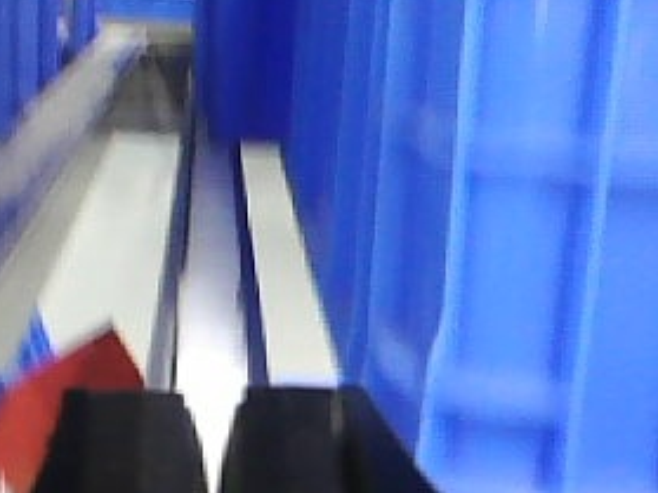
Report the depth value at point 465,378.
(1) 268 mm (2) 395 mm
1
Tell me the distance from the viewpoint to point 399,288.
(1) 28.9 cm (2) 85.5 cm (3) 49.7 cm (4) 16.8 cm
1
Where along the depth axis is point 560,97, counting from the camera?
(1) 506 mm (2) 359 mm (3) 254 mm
3
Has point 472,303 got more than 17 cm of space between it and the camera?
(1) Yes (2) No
1
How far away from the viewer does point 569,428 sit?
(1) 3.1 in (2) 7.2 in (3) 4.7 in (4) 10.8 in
4
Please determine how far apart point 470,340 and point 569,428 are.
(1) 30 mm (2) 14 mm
1
